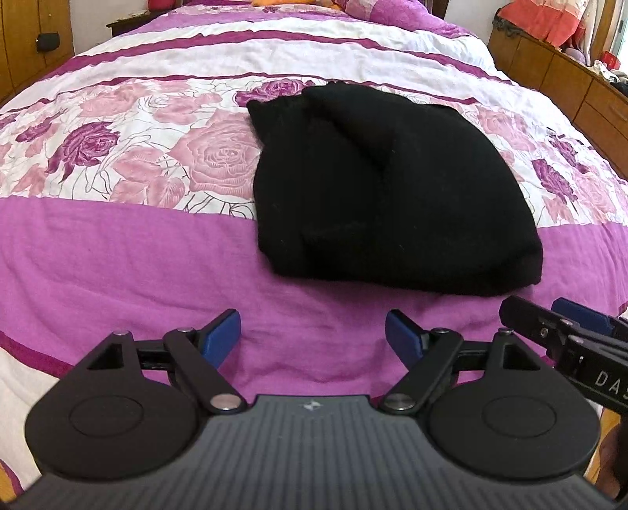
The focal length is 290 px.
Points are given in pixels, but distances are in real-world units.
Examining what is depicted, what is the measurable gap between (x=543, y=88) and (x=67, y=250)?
228.4 centimetres

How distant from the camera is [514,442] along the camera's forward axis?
0.04m

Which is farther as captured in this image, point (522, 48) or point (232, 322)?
point (522, 48)

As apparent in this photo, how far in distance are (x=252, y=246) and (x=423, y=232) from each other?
0.10 meters

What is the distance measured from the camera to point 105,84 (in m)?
0.33

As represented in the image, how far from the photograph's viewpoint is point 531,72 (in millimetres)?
1346

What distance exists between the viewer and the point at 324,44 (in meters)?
0.47

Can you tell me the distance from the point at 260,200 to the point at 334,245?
2.47 inches

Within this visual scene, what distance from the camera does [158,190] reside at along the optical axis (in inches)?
7.74

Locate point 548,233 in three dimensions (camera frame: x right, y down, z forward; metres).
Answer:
(0.241, -0.013, 0.231)

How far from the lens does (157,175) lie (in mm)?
206

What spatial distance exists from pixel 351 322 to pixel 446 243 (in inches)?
2.92

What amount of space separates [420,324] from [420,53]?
2.344 ft

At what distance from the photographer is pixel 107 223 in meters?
0.17

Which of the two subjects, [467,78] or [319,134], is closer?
[319,134]

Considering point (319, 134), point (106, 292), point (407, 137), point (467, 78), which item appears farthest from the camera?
point (467, 78)

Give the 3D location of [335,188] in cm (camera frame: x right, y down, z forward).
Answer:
(1.3, -3.5, 17.5)

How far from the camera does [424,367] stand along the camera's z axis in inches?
2.93

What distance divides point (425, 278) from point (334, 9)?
1407 mm

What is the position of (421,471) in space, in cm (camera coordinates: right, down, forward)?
(1.9, 4.0, 3.8)

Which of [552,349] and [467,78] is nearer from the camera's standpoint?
[552,349]

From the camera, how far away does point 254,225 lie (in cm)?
19.5

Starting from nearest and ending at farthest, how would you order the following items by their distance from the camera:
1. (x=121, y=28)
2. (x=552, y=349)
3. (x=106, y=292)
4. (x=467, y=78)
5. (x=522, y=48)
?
1. (x=552, y=349)
2. (x=106, y=292)
3. (x=467, y=78)
4. (x=121, y=28)
5. (x=522, y=48)
